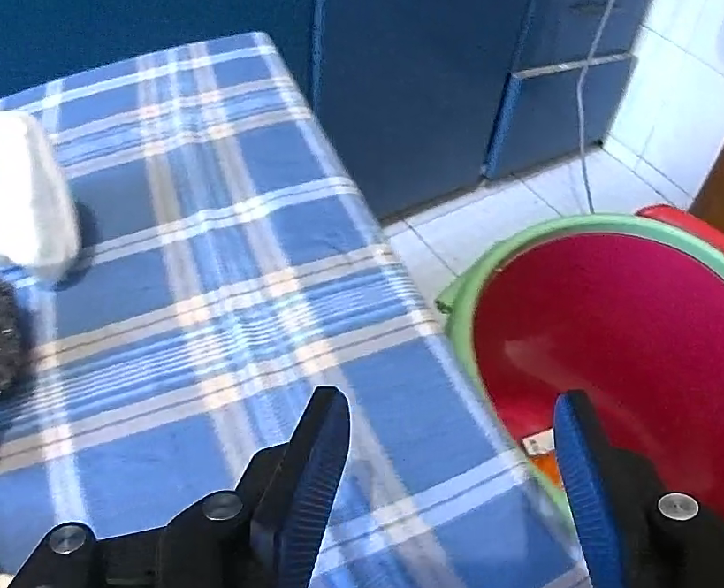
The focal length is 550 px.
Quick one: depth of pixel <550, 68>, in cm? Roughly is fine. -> 90 cm.
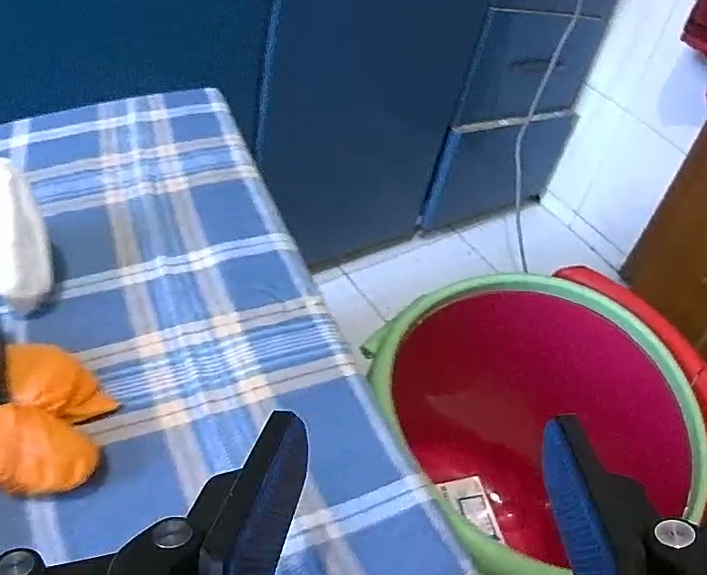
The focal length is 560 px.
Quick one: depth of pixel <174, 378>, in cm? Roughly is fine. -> 24 cm.
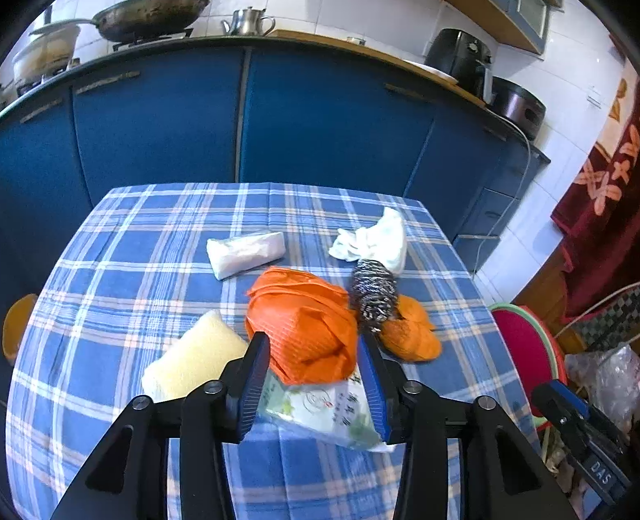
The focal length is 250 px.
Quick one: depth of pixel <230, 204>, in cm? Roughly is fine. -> 32 cm.
